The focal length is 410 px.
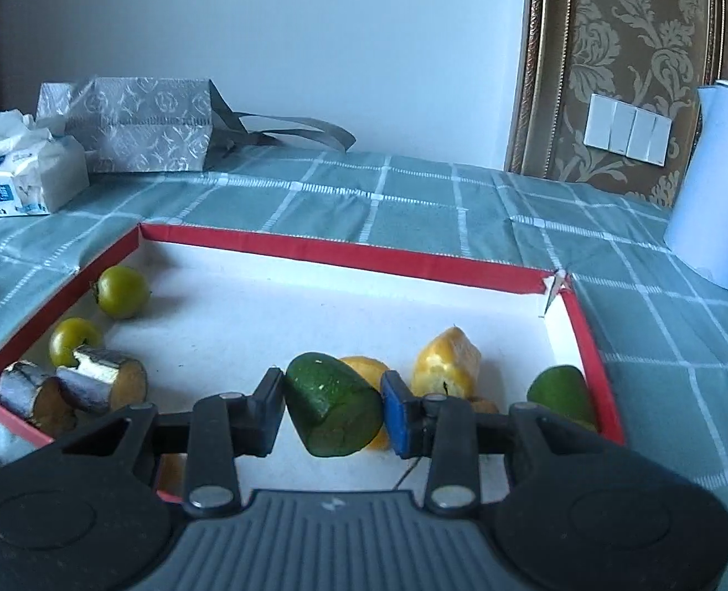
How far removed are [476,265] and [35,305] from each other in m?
0.33

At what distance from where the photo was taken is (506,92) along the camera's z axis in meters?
0.60

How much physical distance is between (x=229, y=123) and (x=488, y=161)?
0.44 metres

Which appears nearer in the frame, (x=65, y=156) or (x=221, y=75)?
(x=65, y=156)

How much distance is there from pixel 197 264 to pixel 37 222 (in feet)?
0.82

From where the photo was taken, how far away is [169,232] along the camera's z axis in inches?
11.33

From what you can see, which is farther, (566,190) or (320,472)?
(566,190)

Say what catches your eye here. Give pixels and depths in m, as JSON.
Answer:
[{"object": "cucumber chunk", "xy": [334, 404], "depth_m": 0.119}]

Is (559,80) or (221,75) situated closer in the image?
(559,80)

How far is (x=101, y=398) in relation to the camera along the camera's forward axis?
0.519 feet

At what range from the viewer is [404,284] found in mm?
280

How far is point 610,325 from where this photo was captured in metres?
0.28

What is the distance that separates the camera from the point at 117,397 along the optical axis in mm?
164

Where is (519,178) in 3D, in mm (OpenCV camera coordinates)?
(229, -167, 555)

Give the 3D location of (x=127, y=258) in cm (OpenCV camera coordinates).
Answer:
(-17.7, -2.7, 27.3)

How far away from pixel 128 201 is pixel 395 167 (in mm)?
337

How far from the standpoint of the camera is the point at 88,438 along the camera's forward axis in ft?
0.22

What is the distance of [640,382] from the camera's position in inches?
9.13
